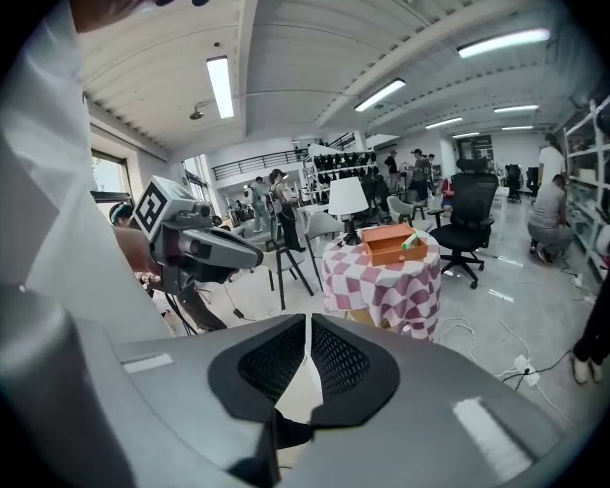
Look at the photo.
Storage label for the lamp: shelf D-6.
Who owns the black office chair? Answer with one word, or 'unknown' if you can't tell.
Unknown

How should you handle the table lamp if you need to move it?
Grip it by its base or stem rather than the shade, and keep it upright while moving it slowly.

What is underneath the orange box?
The orange box is on a round table covered with a checkered cloth.

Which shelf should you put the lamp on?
The lamp should go on shelf D-6.

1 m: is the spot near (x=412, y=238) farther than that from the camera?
No

